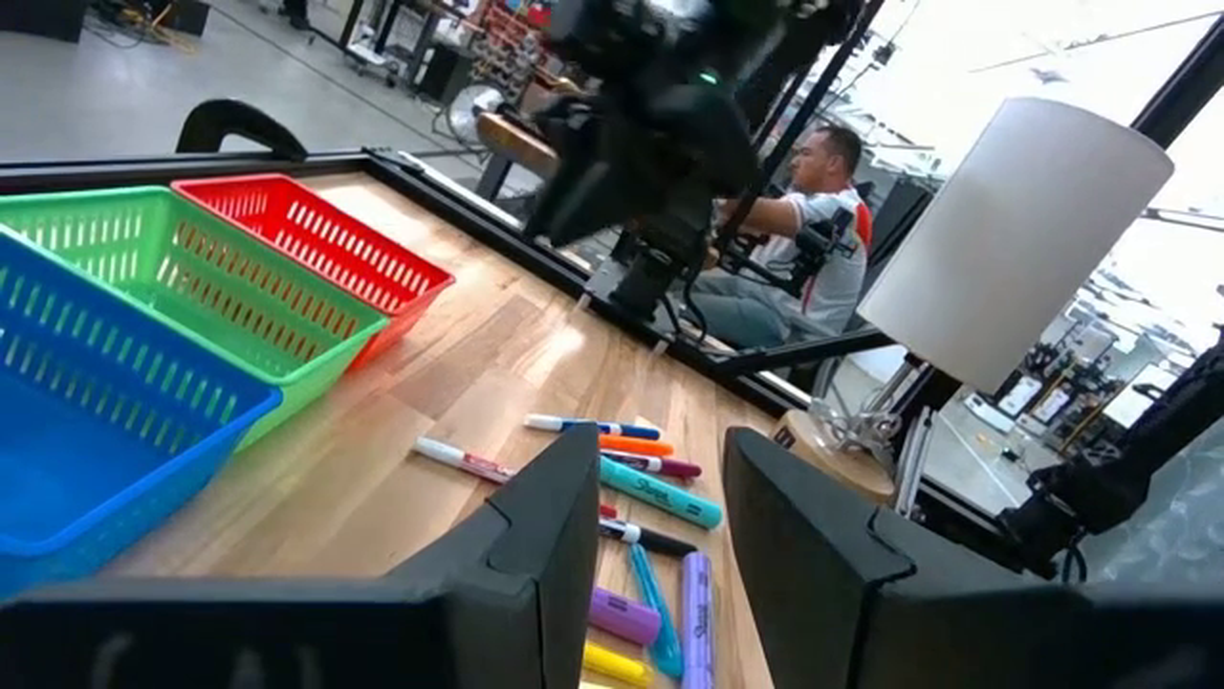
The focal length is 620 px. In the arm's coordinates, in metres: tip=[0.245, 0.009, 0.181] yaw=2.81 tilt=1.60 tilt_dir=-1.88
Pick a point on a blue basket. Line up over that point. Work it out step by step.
Blue basket: at (129, 410)
Where the gripper would land: below the picture
Error right in the picture ≈ -0.165 m
Error up in the picture ≈ 0.147 m
Picture right, in the arm's axes = (cos(yaw), sin(yaw)) = (cos(2.81), sin(2.81)) = (-0.946, 0.326)
Picture up, in the arm's axes = (-sin(yaw), cos(yaw)) = (-0.326, -0.946)
Move = error right × picture right + error up × picture up = -0.165 × (-0.946, 0.326) + 0.147 × (-0.326, -0.946) = (0.108, -0.193) m
Goal = tip + move = (0.245, 0.009) + (0.108, -0.193) = (0.353, -0.184) m
Distance to move = √(0.108² + (-0.193)²) = 0.221 m
Lined up already (within 0.02 m)? 0.221 ≥ 0.02, so no
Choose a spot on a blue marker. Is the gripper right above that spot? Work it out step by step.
Blue marker: at (664, 649)
Where the gripper would land: below the picture
Error right in the picture ≈ 0.115 m
Error up in the picture ≈ 0.164 m
Picture right, in the arm's axes = (cos(yaw), sin(yaw)) = (cos(2.81), sin(2.81)) = (-0.946, 0.326)
Picture up, in the arm's axes = (-sin(yaw), cos(yaw)) = (-0.326, -0.946)
Move = error right × picture right + error up × picture up = 0.115 × (-0.946, 0.326) + 0.164 × (-0.326, -0.946) = (-0.162, -0.118) m
Goal = tip + move = (0.245, 0.009) + (-0.162, -0.118) = (0.083, -0.109) m
Distance to move = √((-0.162)² + (-0.118)²) = 0.200 m
Lined up (within 0.02 m)? 0.200 ≥ 0.02, so no
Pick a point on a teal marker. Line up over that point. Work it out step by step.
Teal marker: at (626, 479)
Where the gripper would land: below the picture
Error right in the picture ≈ 0.086 m
Error up in the picture ≈ 0.298 m
Picture right, in the arm's axes = (cos(yaw), sin(yaw)) = (cos(2.81), sin(2.81)) = (-0.946, 0.326)
Picture up, in the arm's axes = (-sin(yaw), cos(yaw)) = (-0.326, -0.946)
Move = error right × picture right + error up × picture up = 0.086 × (-0.946, 0.326) + 0.298 × (-0.326, -0.946) = (-0.179, -0.254) m
Goal = tip + move = (0.245, 0.009) + (-0.179, -0.254) = (0.066, -0.245) m
Distance to move = √((-0.179)² + (-0.254)²) = 0.311 m
Lined up already (within 0.02 m)? 0.311 ≥ 0.02, so no
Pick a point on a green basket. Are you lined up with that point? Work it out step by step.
Green basket: at (215, 284)
Where the gripper would land: below the picture
Error right in the picture ≈ -0.203 m
Error up in the picture ≈ 0.259 m
Picture right, in the arm's axes = (cos(yaw), sin(yaw)) = (cos(2.81), sin(2.81)) = (-0.946, 0.326)
Picture up, in the arm's axes = (-sin(yaw), cos(yaw)) = (-0.326, -0.946)
Move = error right × picture right + error up × picture up = -0.203 × (-0.946, 0.326) + 0.259 × (-0.326, -0.946) = (0.108, -0.311) m
Goal = tip + move = (0.245, 0.009) + (0.108, -0.311) = (0.353, -0.302) m
Distance to move = √(0.108² + (-0.311)²) = 0.329 m
Lined up (within 0.02 m)? 0.329 ≥ 0.02, so no
